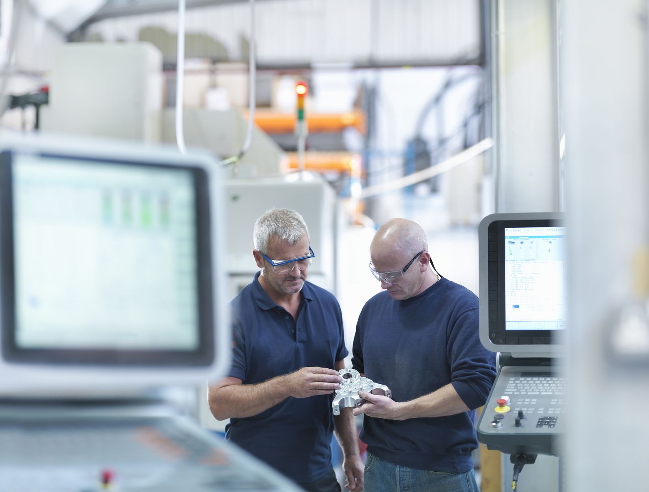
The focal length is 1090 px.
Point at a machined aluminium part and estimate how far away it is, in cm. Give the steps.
Location: (353, 388)
Endpoints: (334, 396), (384, 384)
Size in pixels = √((384 − 334)² + (396 − 384)²) = 51 px
True size ≈ 15.4 cm
Distance from the camera = focal length × true size ÷ size in pixels = 1090 × 15.4 ÷ 51 = 329.1 cm
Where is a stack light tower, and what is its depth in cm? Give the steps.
Location: (301, 124)
Endpoints: (300, 174), (301, 81)
Size in pixels = √((301 − 300)² + (174 − 81)²) = 93 px
True size ≈ 39.5 cm
Distance from the camera = focal length × true size ÷ size in pixels = 1090 × 39.5 ÷ 93 = 463.0 cm
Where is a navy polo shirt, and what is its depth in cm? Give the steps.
Location: (282, 356)
Endpoints: (258, 272), (295, 480)
Size in pixels = √((295 − 258)² + (480 − 272)²) = 211 px
True size ≈ 64.9 cm
Distance from the camera = focal length × true size ÷ size in pixels = 1090 × 64.9 ÷ 211 = 335.3 cm
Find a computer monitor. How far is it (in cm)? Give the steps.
Location: (522, 283)
Endpoints: (521, 213), (524, 356)
Size in pixels = √((524 − 521)² + (356 − 213)²) = 143 px
True size ≈ 40.1 cm
Distance from the camera = focal length × true size ÷ size in pixels = 1090 × 40.1 ÷ 143 = 305.7 cm
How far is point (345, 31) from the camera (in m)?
6.277
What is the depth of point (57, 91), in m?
4.422
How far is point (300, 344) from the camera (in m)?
3.361
